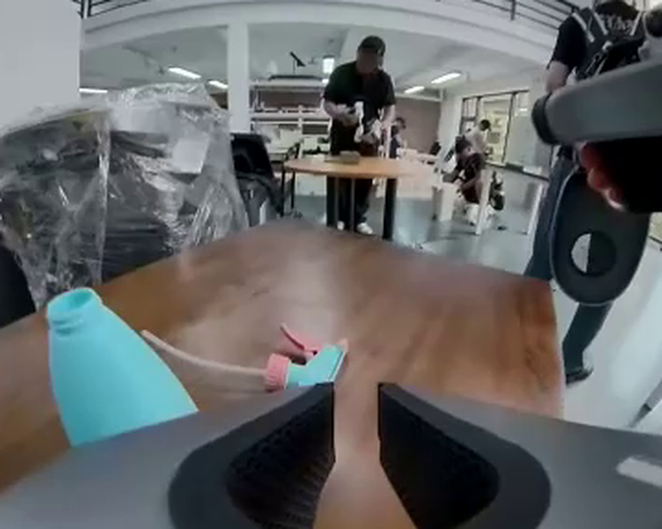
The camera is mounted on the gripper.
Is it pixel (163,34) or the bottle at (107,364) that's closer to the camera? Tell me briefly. For pixel (163,34) versus the bottle at (107,364), closer to the camera is the bottle at (107,364).
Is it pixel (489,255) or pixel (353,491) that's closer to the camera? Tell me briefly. For pixel (489,255) versus pixel (353,491), closer to the camera is pixel (353,491).
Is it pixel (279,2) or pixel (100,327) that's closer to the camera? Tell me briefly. For pixel (279,2) versus pixel (100,327), closer to the camera is pixel (100,327).
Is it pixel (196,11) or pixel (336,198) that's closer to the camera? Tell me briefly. For pixel (196,11) versus pixel (336,198), closer to the camera is pixel (336,198).
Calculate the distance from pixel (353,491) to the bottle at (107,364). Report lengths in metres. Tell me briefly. From pixel (353,491) to the bottle at (107,364) it is 0.16 m.
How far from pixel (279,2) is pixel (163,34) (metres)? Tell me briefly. Taking depth into account, pixel (163,34) and pixel (279,2) are 1.56 m apart.
